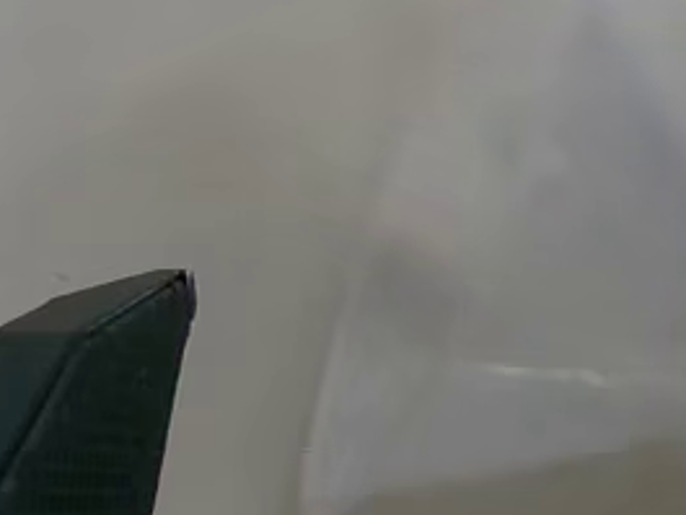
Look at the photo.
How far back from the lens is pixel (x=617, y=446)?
~4.4 inches

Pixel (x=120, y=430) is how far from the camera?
~3.2 inches

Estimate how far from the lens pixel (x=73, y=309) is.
~3.4 inches

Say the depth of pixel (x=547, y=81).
~5.6 inches

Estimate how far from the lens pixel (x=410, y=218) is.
~5.2 inches

